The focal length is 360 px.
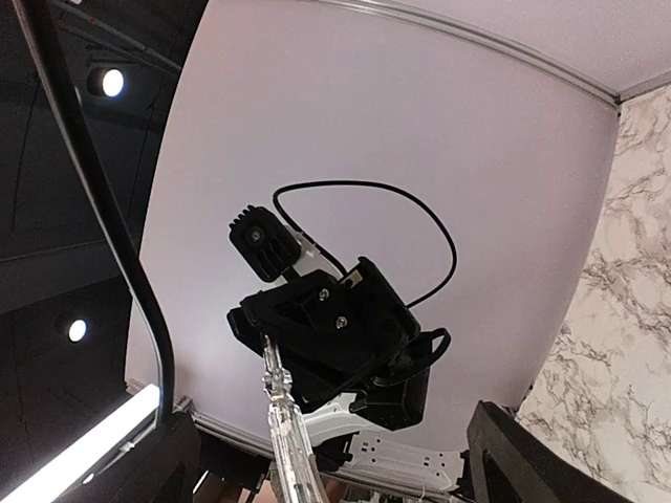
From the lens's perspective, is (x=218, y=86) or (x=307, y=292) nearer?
(x=307, y=292)

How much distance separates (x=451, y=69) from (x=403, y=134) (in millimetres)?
177

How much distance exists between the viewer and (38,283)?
6.963ft

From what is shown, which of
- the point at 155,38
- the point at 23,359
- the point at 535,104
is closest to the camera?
the point at 535,104

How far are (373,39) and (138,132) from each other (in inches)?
115.19

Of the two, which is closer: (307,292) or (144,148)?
(307,292)

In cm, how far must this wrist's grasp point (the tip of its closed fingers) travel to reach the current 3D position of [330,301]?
12.4

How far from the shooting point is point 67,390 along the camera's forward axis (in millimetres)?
2632

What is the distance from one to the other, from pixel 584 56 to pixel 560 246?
1.287 ft

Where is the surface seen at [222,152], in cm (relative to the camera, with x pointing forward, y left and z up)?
(73.4, 22.3, 20.6)

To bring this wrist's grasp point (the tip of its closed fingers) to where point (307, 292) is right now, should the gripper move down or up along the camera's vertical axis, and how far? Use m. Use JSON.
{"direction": "up", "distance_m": 0.026}

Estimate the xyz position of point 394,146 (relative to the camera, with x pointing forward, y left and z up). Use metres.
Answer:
(0.681, -0.132, 0.201)

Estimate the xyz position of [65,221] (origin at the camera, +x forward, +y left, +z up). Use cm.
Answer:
(237.7, 210.2, 22.0)

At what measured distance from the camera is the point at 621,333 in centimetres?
40.9

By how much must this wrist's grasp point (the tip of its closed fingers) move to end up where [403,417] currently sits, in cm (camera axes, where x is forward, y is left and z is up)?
(22.0, -7.0, -10.9)

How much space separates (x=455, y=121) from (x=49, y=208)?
2.84 metres

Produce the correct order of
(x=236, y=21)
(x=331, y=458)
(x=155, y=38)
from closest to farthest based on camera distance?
1. (x=331, y=458)
2. (x=236, y=21)
3. (x=155, y=38)

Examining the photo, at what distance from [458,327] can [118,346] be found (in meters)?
3.69

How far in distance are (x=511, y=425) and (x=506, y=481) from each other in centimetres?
1.5

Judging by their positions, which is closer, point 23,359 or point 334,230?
point 334,230

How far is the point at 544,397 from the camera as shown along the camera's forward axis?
1.834ft

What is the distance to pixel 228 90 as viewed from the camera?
2.357 ft

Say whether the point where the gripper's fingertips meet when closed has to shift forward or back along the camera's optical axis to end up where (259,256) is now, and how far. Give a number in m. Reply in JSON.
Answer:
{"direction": "forward", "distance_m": 0.166}

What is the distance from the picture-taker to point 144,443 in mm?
69

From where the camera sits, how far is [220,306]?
0.77 meters

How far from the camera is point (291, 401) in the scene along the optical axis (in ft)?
0.44

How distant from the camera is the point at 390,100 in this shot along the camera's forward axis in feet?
2.20
